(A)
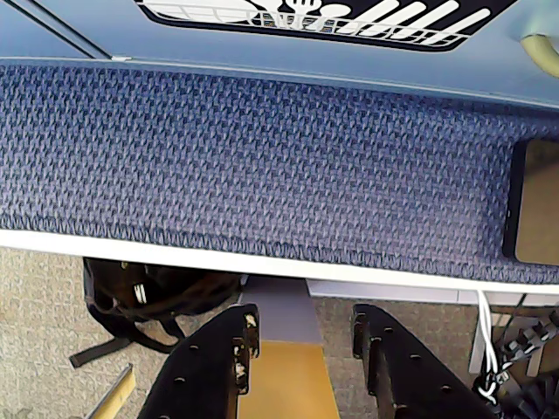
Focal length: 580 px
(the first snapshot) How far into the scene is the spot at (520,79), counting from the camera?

25.9 centimeters

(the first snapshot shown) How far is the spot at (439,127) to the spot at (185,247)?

14.2 centimeters

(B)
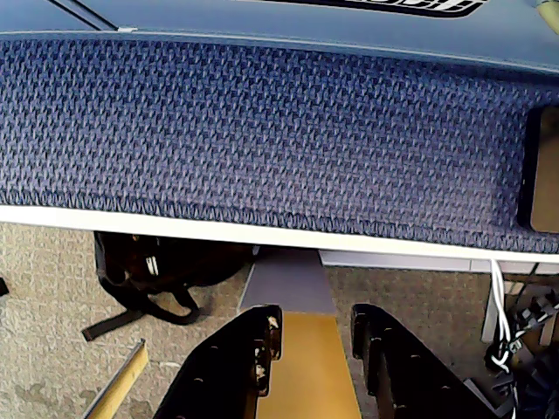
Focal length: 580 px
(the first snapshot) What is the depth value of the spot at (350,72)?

27.1 centimeters

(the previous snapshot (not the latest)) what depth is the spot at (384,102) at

28.4 centimeters

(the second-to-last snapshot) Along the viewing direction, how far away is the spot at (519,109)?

28.3 centimeters

